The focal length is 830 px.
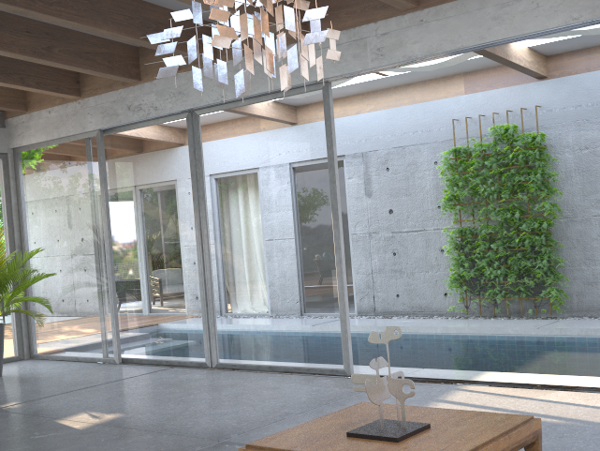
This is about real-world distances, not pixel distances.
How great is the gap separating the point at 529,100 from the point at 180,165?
4.74m

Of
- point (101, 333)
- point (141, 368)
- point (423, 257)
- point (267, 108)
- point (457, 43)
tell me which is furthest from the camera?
point (423, 257)

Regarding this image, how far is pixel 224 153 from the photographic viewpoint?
8.60m

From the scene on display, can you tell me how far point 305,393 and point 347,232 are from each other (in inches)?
237

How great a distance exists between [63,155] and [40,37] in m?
2.28

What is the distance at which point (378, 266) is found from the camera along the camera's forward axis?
1241cm

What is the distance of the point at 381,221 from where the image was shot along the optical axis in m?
12.3

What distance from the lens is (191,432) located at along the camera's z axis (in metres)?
5.91

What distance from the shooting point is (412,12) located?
6.92 metres

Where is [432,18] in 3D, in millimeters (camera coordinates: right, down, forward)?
(1087, -1690, 6799)

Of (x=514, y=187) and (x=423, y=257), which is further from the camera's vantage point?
(x=423, y=257)

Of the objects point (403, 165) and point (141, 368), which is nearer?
point (141, 368)

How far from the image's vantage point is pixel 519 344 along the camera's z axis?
913 centimetres

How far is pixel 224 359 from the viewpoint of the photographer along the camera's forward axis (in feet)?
28.6

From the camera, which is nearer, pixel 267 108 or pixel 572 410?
pixel 572 410

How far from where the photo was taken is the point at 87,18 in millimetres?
7179

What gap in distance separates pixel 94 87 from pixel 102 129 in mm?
487

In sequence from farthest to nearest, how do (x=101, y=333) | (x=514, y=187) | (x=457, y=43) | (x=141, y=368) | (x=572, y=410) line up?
(x=514, y=187) → (x=101, y=333) → (x=141, y=368) → (x=457, y=43) → (x=572, y=410)

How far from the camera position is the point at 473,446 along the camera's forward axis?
3.66 m

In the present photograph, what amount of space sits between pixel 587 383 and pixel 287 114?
144 inches

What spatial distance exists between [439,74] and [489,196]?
1859 millimetres

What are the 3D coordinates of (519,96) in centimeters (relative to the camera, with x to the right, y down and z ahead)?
(289, -170, 1088)

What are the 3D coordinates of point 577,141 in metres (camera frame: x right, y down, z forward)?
(3.49, -1.06, 10.42)
